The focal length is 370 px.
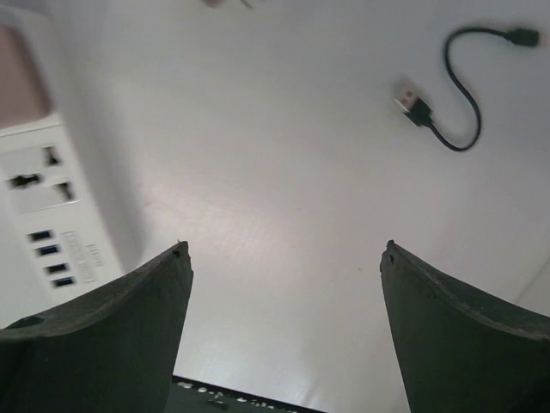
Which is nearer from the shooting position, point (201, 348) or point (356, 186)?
point (356, 186)

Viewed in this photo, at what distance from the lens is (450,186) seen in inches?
9.73

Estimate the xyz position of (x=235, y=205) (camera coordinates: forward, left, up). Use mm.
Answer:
(244, 26, 1)

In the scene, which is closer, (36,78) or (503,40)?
(36,78)

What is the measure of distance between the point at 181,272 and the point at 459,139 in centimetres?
19.6

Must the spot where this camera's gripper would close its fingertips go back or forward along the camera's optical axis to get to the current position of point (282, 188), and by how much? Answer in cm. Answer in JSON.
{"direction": "forward", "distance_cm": 9.2}

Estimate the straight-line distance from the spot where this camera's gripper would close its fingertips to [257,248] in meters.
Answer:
0.109

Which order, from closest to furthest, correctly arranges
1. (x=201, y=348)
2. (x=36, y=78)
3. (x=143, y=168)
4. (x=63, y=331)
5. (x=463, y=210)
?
(x=63, y=331) → (x=36, y=78) → (x=143, y=168) → (x=463, y=210) → (x=201, y=348)

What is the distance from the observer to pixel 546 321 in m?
0.074

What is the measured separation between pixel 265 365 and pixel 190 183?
0.159m

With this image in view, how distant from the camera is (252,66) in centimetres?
21.3

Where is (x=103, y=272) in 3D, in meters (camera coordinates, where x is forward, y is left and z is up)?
(0.222, 0.101, -0.039)

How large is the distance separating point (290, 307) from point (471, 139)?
17.1cm

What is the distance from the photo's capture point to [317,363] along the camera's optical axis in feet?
0.977

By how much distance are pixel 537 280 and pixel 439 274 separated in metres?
0.233

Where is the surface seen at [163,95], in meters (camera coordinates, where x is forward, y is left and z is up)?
(0.217, 0.064, 0.064)

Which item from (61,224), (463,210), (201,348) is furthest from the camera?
(201,348)

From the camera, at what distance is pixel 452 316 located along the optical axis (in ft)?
0.271

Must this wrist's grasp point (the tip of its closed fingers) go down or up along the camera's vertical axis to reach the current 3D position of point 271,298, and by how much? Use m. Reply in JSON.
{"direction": "down", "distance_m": 0.050}

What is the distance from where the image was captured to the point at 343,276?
0.269 metres

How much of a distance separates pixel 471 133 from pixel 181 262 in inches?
7.93

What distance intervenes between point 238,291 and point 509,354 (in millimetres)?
220

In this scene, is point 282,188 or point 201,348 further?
point 201,348

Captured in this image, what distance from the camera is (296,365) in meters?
0.297

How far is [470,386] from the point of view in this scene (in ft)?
0.245

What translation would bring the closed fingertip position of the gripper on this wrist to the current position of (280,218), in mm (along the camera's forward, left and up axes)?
(100, 1, 9)

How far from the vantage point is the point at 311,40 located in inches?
8.26
